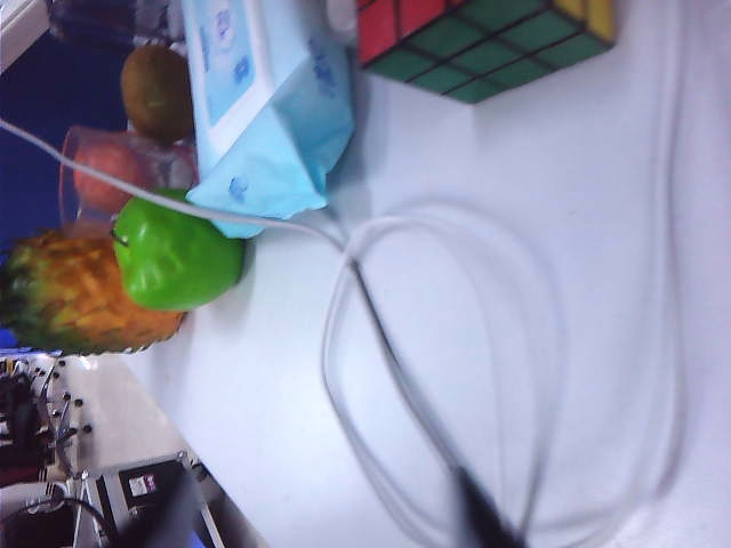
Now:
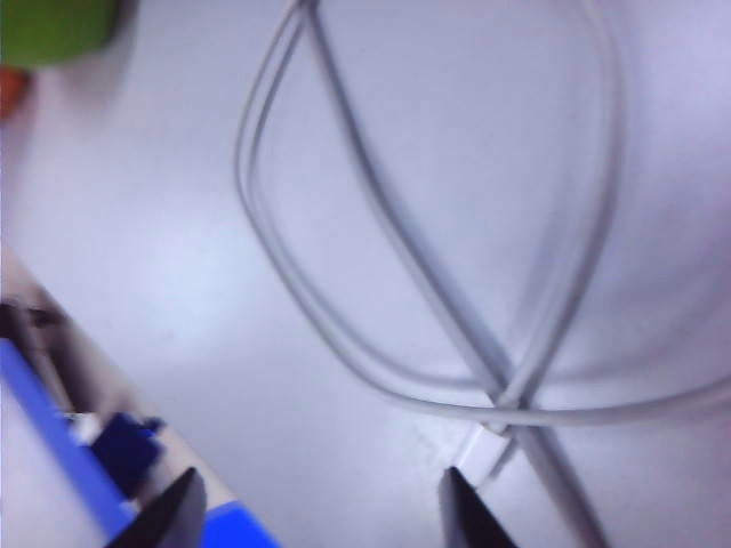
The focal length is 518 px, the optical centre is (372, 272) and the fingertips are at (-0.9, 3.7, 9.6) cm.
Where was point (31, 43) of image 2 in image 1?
[191, 292]
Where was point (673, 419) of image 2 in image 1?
out of view
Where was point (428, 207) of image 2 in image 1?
[439, 392]
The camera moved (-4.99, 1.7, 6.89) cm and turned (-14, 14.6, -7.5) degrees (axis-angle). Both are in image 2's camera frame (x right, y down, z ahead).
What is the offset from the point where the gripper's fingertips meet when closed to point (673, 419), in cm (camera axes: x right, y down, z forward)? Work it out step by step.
In image 1: out of view, so can't triangulate
Depth by eye ~ 12.3 cm
Right of the camera = (x - centre x) * depth / focal length = (673 - 372) * 12.3 / 518 = 7.1 cm
Down from the camera = (y - centre y) * depth / focal length = (419 - 272) * 12.3 / 518 = 3.5 cm
From the fingertips = (right, down, depth) - fingertips = (7.1, 3.5, 12.3) - (-0.9, 3.7, 9.6) = (8.0, -0.2, 2.7) cm
Between the fingers? no
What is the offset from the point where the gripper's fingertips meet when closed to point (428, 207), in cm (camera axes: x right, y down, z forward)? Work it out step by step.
In image 1: (439, 392)
Lens distortion: small
Corrected for the turn = (439, 392) rotated by (14, -14.6, 7.5) degrees = (298, 262)
Shift in x = 298 - 428 = -130 px
Pixels from centre = 298 - 372 = -74 px
Depth = (focal length * move right - pixels from centre * move ahead) / shift = (518 * (-4.99) - (-74) * 6.89) / (-130) = (-2584.82 - (-509.86)) / (-130) = -2074.96 / (-130) = 16.0 cm
Right of the camera = (x - centre x) * depth / focal length = (428 - 372) * 16.0 / 518 = 1.7 cm
Down from the camera = (y - centre y) * depth / focal length = (207 - 272) * 16.0 / 518 = -2.0 cm
From the fingertips = (right, down, depth) - fingertips = (1.7, -2.0, 16.0) - (-0.9, 3.7, 9.6) = (2.6, -5.7, 6.4) cm
Between the fingers? no
